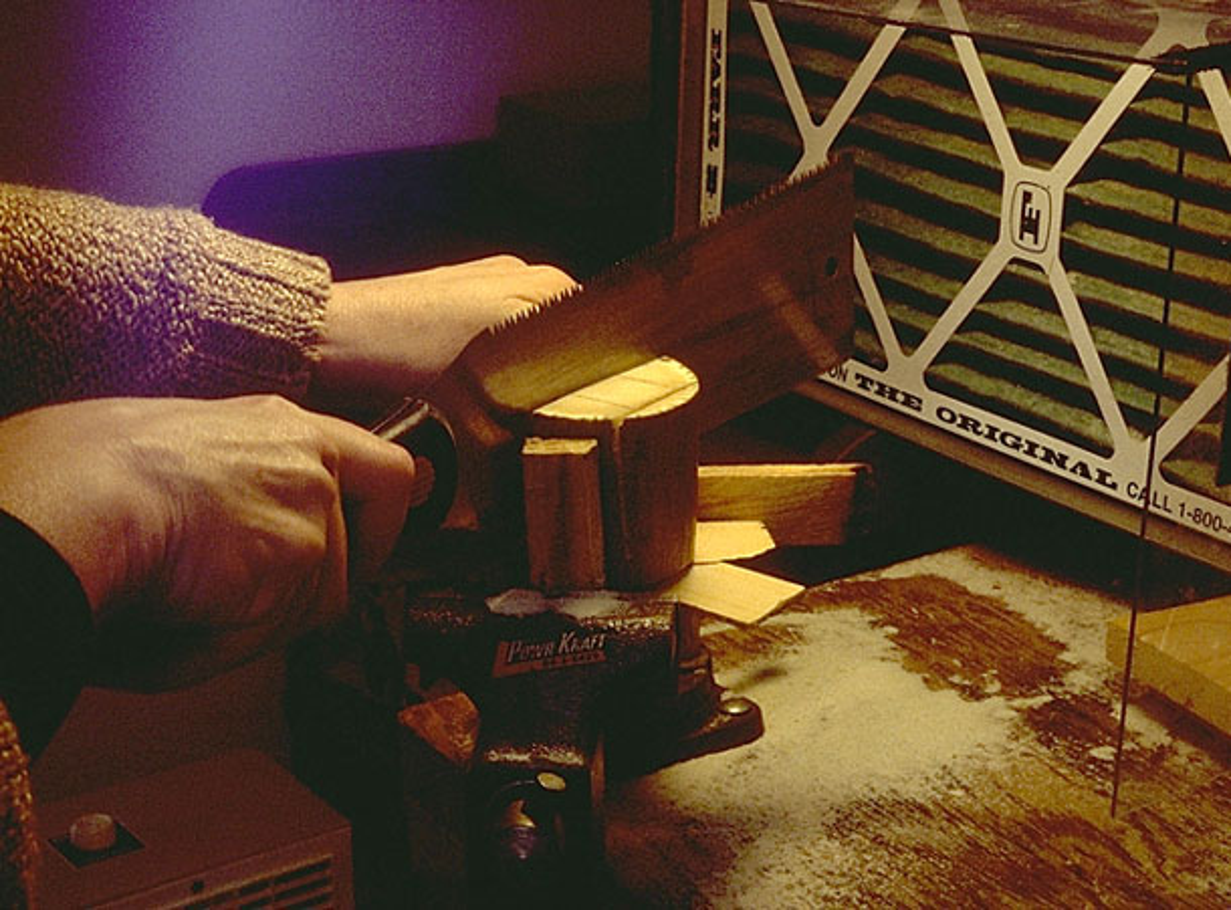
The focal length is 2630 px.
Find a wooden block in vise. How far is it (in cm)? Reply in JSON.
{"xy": [638, 465], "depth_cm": 148.3}
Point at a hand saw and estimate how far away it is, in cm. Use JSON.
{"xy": [636, 315], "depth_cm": 152.5}
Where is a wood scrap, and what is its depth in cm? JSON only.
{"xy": [788, 499], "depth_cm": 159.2}
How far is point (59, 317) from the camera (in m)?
1.574
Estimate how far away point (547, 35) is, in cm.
211.2
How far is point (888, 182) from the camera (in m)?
1.839
